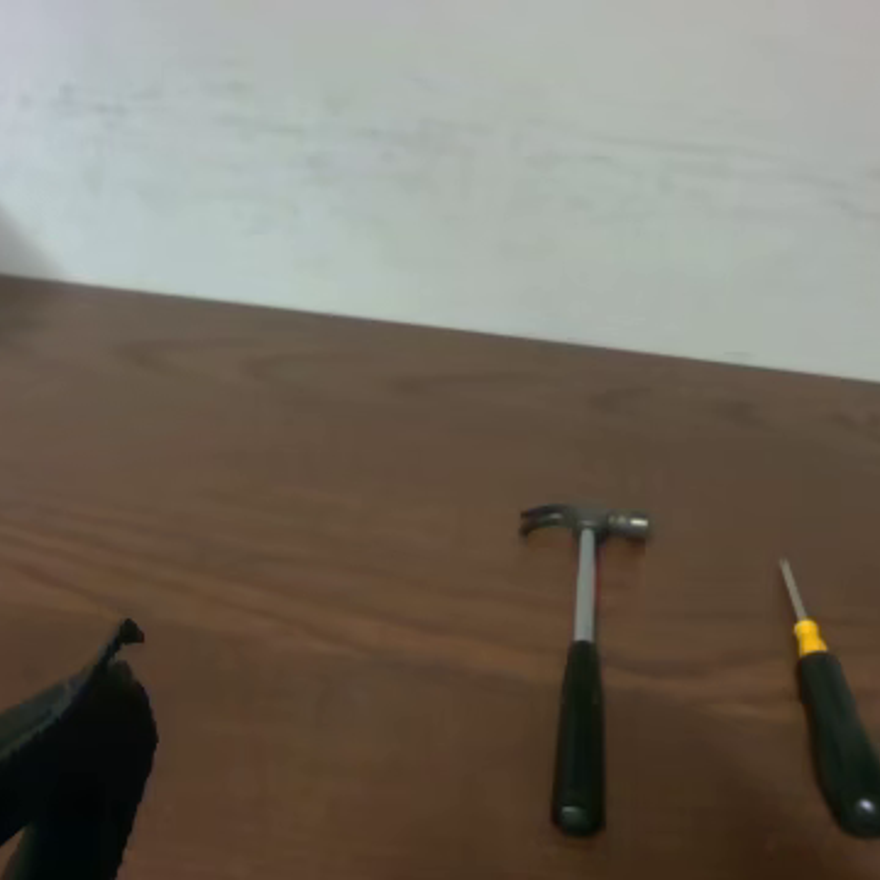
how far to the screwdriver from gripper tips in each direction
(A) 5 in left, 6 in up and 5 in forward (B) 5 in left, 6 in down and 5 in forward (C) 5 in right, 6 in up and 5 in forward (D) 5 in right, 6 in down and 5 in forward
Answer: (D) 5 in right, 6 in down and 5 in forward
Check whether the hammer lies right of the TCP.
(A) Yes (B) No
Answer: (A) Yes
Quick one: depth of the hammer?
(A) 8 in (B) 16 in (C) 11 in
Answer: (B) 16 in
